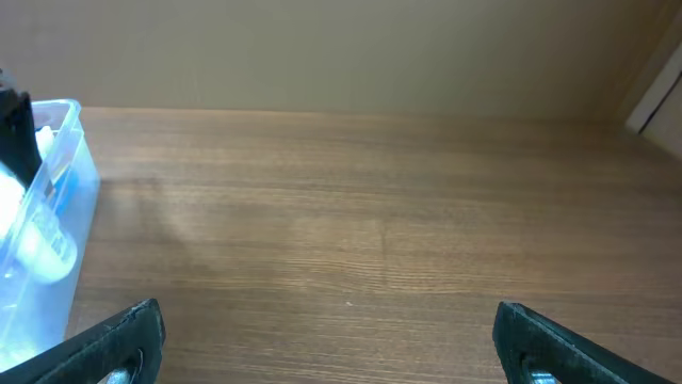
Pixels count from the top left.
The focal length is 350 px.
Sideways, where's the container seen at [44, 240] compared to the fingertips? Roughly is fine. Tell me briefly.
=> Maybe 22 centimeters left.
From the tips of the fingers, how far forward along the approach axis is the container seen at [44, 240]? Roughly is fine. Answer in a sentence.
=> I'd say 14 centimeters.
